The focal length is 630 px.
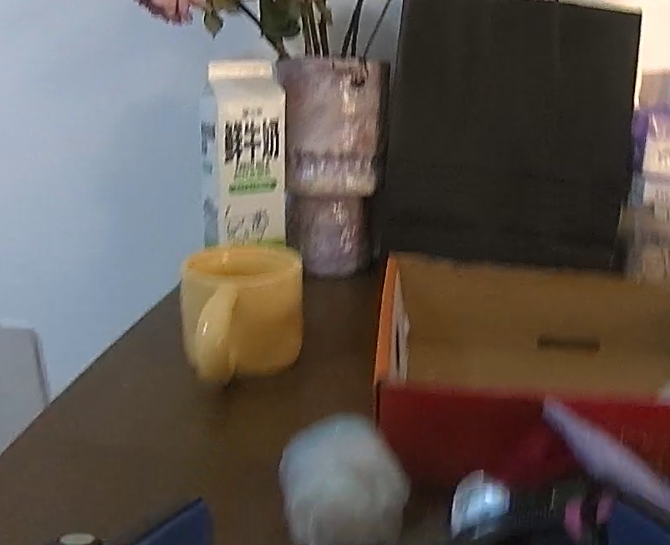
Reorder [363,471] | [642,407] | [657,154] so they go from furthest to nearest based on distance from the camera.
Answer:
[657,154] → [642,407] → [363,471]

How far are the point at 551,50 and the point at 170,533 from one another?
0.616 metres

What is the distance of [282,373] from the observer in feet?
1.576

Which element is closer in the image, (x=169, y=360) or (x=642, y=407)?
(x=642, y=407)

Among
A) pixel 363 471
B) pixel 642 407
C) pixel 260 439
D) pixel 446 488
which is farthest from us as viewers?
pixel 260 439

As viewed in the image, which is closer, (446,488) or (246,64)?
(446,488)

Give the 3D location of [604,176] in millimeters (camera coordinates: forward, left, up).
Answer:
(615, -281, 108)

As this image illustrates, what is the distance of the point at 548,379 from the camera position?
18.59 inches

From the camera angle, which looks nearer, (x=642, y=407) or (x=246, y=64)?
(x=642, y=407)

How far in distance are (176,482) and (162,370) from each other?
0.152 metres

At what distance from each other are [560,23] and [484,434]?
46.9 centimetres

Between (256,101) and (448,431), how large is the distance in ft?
1.369

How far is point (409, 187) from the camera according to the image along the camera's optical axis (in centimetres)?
66.8

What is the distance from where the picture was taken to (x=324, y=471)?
0.269 m

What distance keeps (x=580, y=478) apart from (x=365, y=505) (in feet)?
0.334

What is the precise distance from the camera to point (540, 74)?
0.605 meters

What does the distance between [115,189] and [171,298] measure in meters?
0.297

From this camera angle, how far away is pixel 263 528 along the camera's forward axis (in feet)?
1.011

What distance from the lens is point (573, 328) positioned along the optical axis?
0.527m

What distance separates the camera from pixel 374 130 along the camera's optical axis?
66.5 centimetres

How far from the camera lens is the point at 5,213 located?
2.927 ft

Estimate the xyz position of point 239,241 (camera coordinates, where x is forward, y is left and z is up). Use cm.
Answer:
(64.7, 9.9, 3.3)

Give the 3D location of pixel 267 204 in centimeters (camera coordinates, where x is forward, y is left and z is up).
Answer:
(65.0, 7.1, 7.1)
